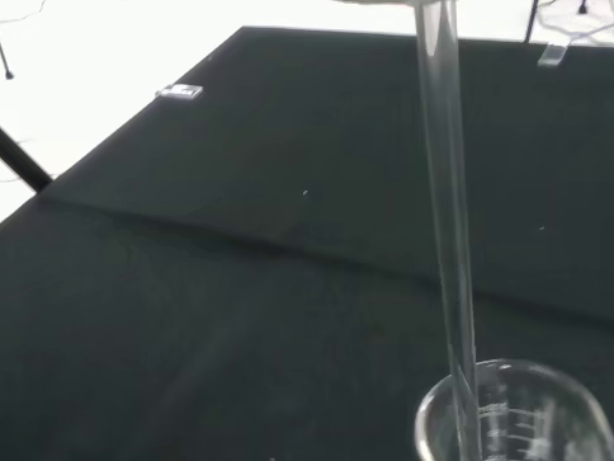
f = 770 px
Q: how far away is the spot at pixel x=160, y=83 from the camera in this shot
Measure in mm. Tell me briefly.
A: About 2676 millimetres from the camera.
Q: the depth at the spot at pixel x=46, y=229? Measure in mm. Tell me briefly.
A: It's roughly 619 millimetres from the lens.
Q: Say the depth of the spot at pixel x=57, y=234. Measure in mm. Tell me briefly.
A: About 610 millimetres from the camera.
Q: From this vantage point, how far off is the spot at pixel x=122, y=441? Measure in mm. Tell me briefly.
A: 437 millimetres.
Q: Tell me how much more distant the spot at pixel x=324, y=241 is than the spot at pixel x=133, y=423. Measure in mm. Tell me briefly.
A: 104 millimetres behind.
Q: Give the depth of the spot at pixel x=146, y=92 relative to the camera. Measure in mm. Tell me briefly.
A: Estimated at 2633 millimetres.
